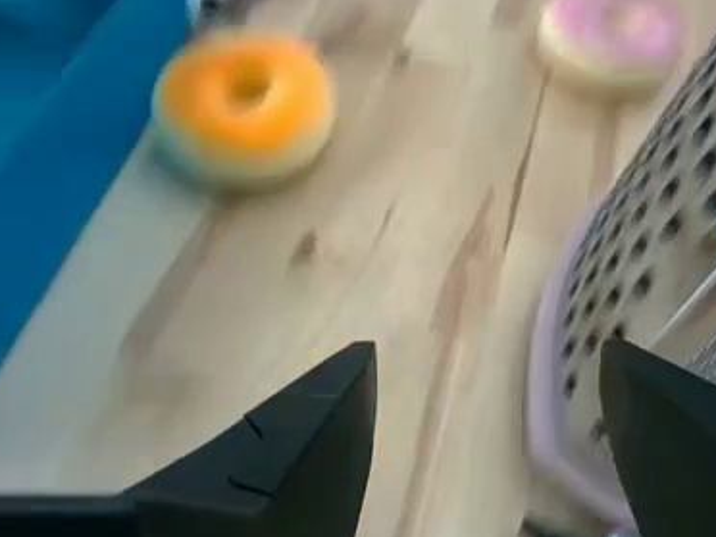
- What's the forward offset of the doughnut at (245, 87) from the fingertips along the tool axis?
Options: 8 inches | 4 inches
- 8 inches
- Which way to the doughnut at (245, 87) from the tool tip, left or right?
Options: right | left
- left
- quick one: wrist camera frame, up or down for the fingers to point at the doughnut at (245, 87)
Options: up | down
- up
